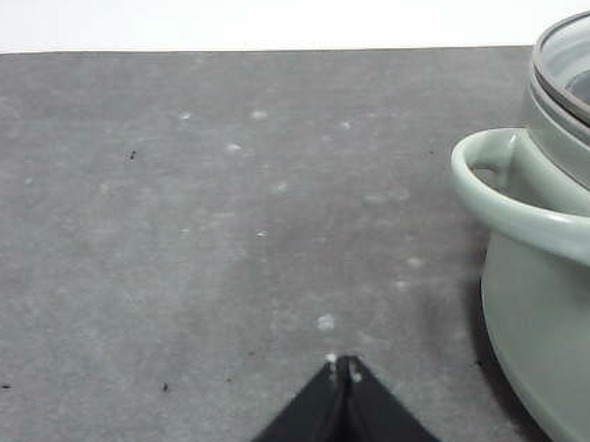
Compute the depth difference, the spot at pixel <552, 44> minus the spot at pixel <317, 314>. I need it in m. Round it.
-0.07 metres
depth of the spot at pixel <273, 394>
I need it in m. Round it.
0.28 metres
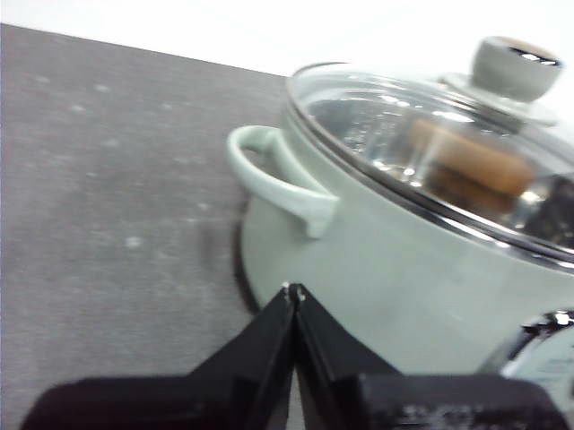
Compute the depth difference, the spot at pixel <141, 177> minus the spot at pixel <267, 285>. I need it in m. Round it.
0.13 metres
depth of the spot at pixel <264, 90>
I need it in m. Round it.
0.67 metres
